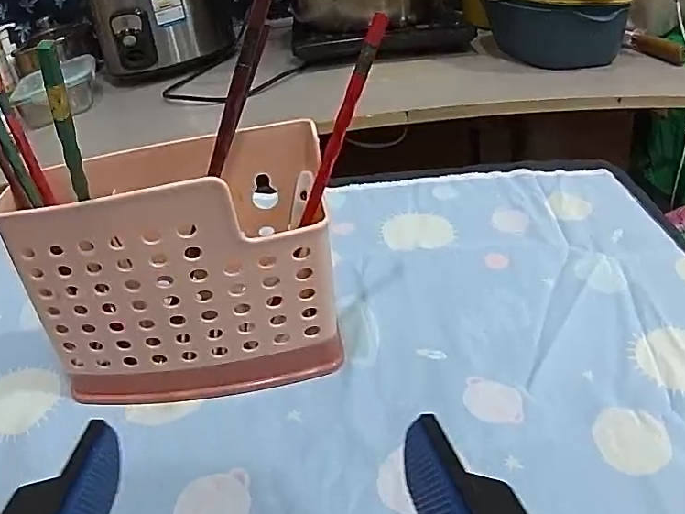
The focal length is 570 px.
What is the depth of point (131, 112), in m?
0.813
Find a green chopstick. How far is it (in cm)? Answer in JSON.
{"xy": [47, 55], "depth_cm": 20.4}
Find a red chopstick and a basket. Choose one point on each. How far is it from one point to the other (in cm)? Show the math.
Red chopstick: pixel (255, 30), depth: about 23.9 cm
Basket: pixel (174, 287), depth: about 31.1 cm
Gap in the image plane: about 12.5 cm
Depth gap = 31.1 - 23.9 = 7.2 cm
Straight-line distance = sqrt(gap in the image plane^2 + depth gap^2) = sqrt(12.5^2 + 7.2^2) = 14.4 cm
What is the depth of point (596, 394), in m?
0.292
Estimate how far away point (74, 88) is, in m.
0.839
